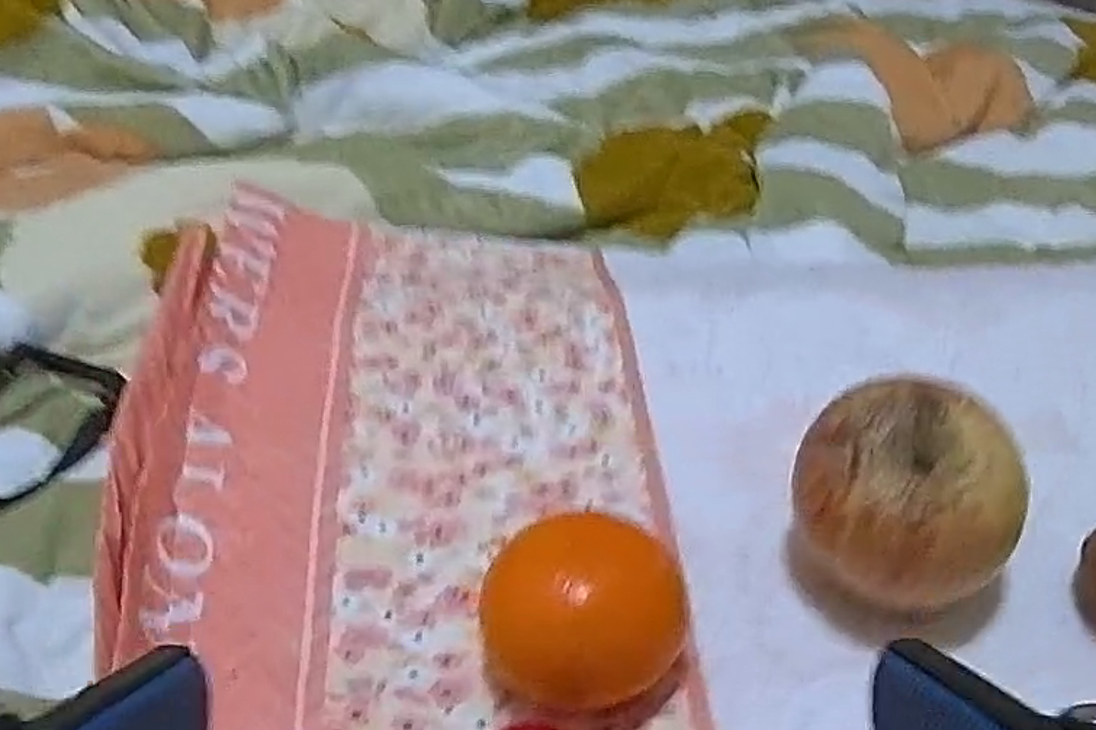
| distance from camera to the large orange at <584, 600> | 283 mm |
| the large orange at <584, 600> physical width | 56 mm |
